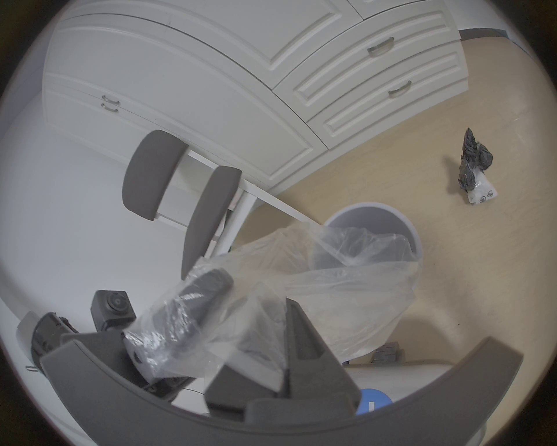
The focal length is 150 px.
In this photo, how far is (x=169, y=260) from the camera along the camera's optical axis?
2.763 ft

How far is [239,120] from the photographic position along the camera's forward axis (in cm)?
51.8

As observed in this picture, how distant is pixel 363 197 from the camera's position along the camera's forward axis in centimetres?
53.3

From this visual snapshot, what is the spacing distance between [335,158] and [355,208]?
1.678ft

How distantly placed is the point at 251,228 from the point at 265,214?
0.155 m

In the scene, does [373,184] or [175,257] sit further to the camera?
[175,257]

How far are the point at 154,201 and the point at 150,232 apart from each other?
1.289ft

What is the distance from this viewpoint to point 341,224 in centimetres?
34.0

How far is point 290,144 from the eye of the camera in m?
0.627

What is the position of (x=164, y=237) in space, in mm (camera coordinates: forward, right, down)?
(850, -756, 91)

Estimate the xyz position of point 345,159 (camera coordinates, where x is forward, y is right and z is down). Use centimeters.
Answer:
(65.3, 32.3, -30.5)

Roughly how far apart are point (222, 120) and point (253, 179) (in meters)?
0.364

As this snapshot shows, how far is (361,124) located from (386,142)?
13.3cm

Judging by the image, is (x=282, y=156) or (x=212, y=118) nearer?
(x=212, y=118)

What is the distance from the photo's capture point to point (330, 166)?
2.350ft

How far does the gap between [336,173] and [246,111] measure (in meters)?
0.478

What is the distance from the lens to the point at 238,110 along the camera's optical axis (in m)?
0.483

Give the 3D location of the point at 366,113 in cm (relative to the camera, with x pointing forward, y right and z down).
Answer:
(46.5, 35.2, -44.0)

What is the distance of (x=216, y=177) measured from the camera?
501mm

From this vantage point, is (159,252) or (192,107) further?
(159,252)

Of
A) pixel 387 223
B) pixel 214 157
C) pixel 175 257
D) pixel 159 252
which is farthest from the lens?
pixel 175 257

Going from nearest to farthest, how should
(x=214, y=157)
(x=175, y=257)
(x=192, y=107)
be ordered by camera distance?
(x=192, y=107), (x=214, y=157), (x=175, y=257)

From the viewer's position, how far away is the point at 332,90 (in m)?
0.404
